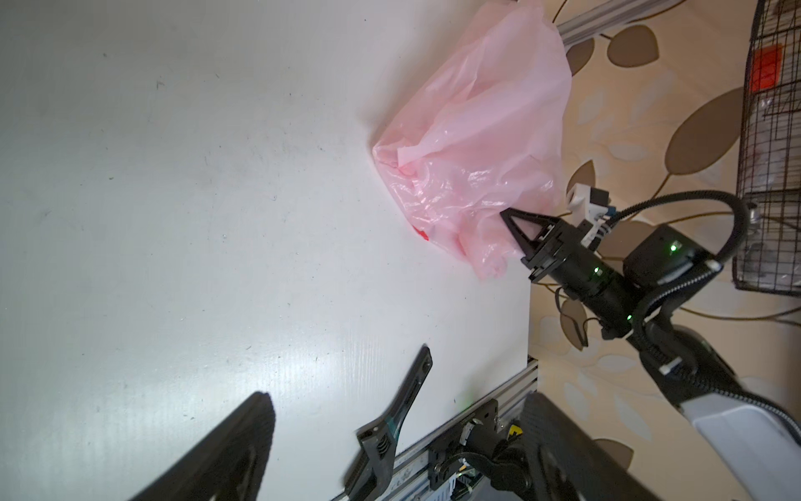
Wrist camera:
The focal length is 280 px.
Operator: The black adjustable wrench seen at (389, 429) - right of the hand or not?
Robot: no
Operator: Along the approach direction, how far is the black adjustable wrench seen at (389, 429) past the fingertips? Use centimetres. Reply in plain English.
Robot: For the fingertips to be even with the black adjustable wrench seen at (389, 429), the arm must advance 16.2 centimetres.
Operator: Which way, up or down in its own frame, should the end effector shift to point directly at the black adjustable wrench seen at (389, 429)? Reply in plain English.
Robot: In gripper coordinates, the vertical direction toward the black adjustable wrench seen at (389, 429) is down.
